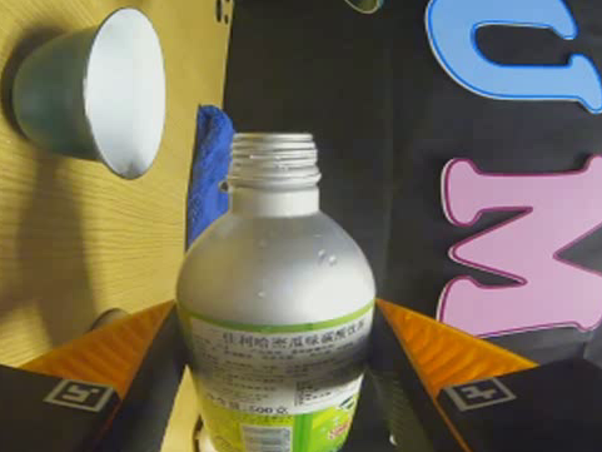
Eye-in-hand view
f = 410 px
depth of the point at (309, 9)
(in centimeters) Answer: approx. 54.4 cm
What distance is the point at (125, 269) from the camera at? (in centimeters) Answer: approx. 27.0 cm
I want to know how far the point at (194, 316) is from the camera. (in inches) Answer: approx. 4.6 in
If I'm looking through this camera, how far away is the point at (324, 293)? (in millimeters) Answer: approx. 112 mm
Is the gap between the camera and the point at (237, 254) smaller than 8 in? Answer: yes
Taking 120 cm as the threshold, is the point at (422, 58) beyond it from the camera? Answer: no
